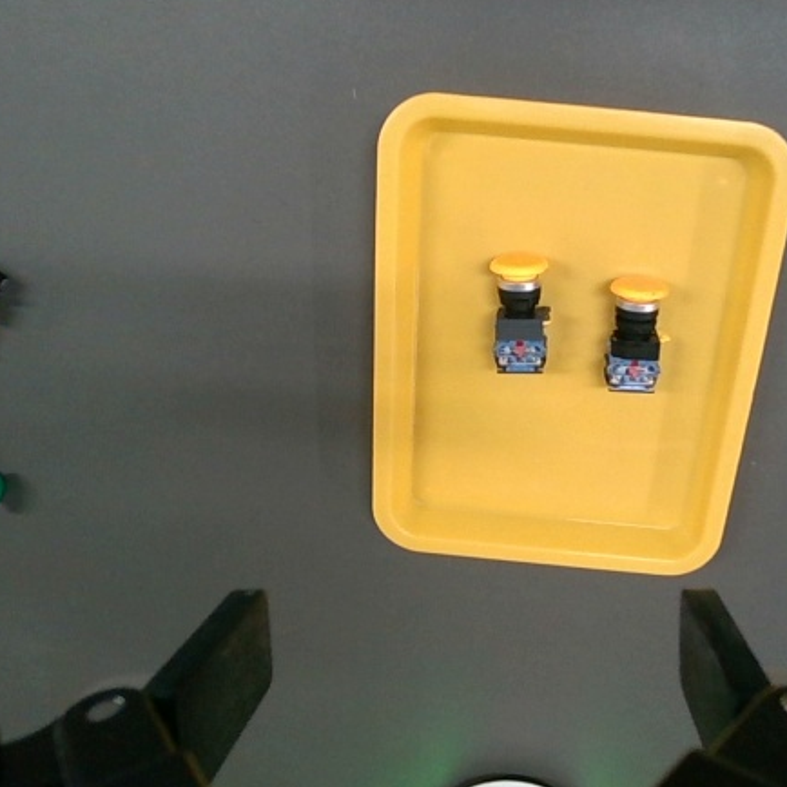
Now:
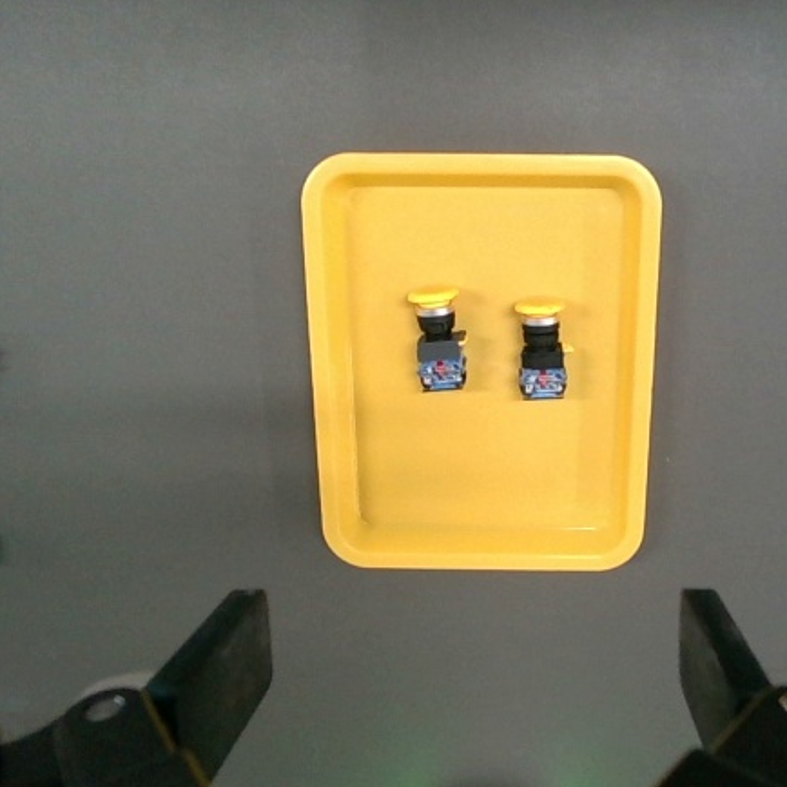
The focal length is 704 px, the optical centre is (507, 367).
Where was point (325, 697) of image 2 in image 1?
[359, 670]
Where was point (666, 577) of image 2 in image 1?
[735, 583]
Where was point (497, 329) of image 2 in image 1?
[586, 307]
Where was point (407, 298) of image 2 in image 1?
[488, 266]
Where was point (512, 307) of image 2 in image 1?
[606, 285]
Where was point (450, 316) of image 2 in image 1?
[536, 292]
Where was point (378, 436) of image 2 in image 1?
[439, 412]
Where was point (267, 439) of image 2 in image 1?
[316, 405]
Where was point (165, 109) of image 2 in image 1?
[222, 20]
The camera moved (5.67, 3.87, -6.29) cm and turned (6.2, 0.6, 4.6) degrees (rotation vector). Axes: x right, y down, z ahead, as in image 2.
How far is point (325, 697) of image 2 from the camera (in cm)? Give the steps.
In image 1: (359, 670)
Lens distortion: small
Without the rotation = (359, 670) rotated by (-6.2, -0.6, -4.6) degrees = (372, 778)
Shift in y = 778 − 697 = 81 px
Pixels from centre = 778 − 367 = 411 px
Depth = (focal length × move down − pixels from centre × move ahead) ÷ shift = (704 × 3.87 − 411 × (-6.29)) ÷ 81 = (2724.48 − (-2585.19)) ÷ 81 = 5309.67 ÷ 81 = 65.6 cm
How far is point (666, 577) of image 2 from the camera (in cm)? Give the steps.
In image 1: (735, 583)
Lens distortion: small
Without the rotation = (735, 583) rotated by (-6.2, -0.6, -4.6) degrees = (756, 649)
Shift in x = 756 − 666 = 90 px
Pixels from centre = 756 − 507 = 249 px
Depth = (focal length × move right − pixels from centre × move ahead) ÷ shift = (704 × 5.67 − 249 × (-6.29)) ÷ 90 = (3991.68 − (-1566.21)) ÷ 90 = 5557.89 ÷ 90 = 61.8 cm
